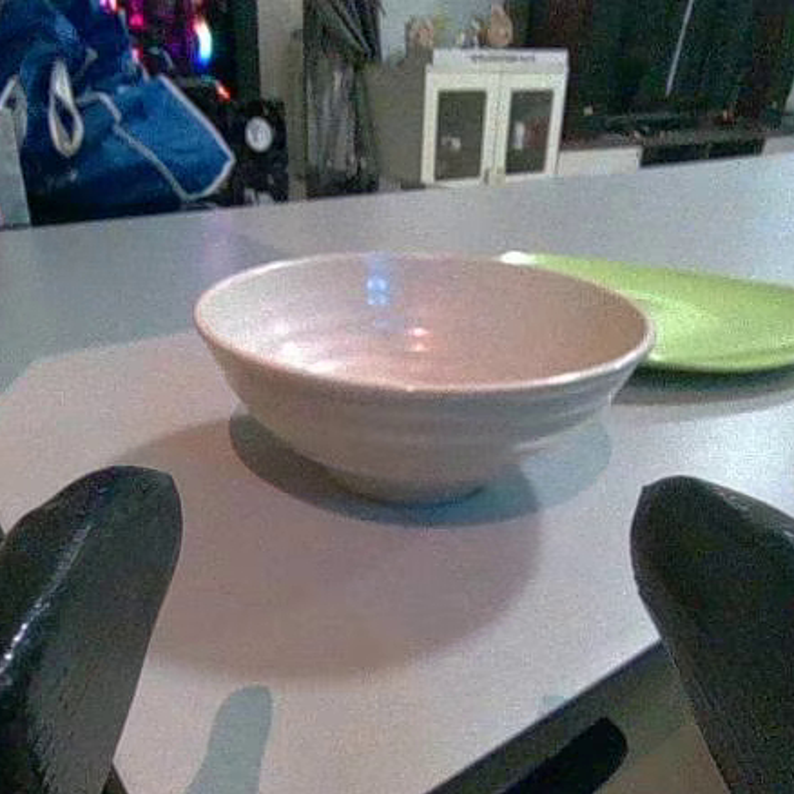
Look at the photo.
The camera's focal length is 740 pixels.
How wide should I open the fingers to get around the white bowl, in cm? Round it. Just the number. Answer: 12
I need to know which is nearer the camera, the white bowl or the plate. Answer: white bowl
